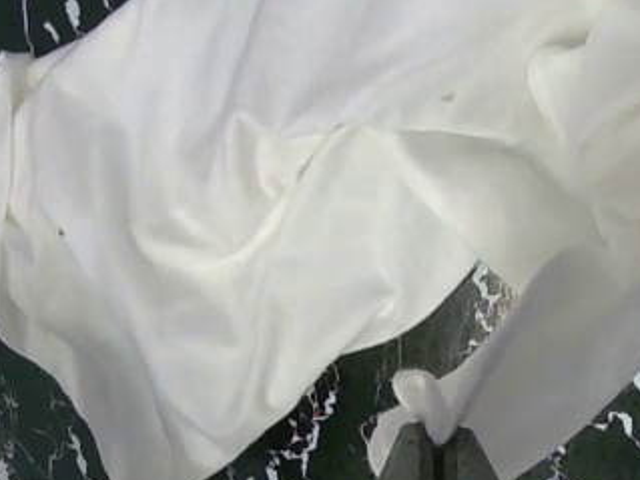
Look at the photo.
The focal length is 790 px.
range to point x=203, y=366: 15.6 inches
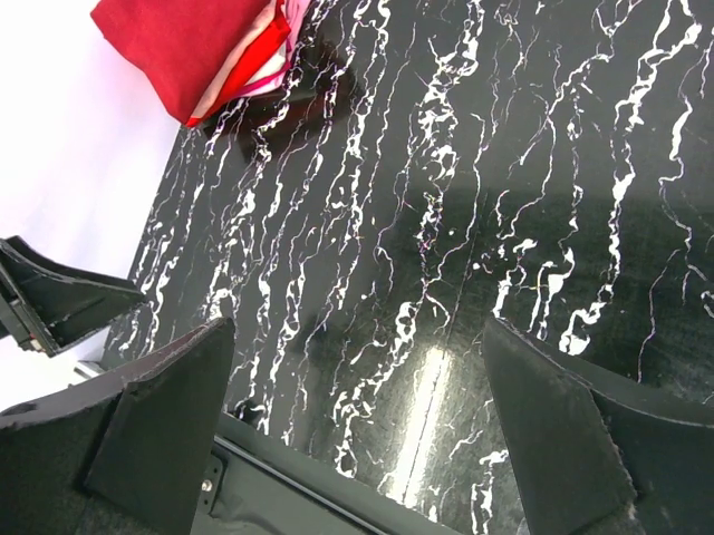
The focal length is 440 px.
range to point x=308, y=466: 19.8 inches
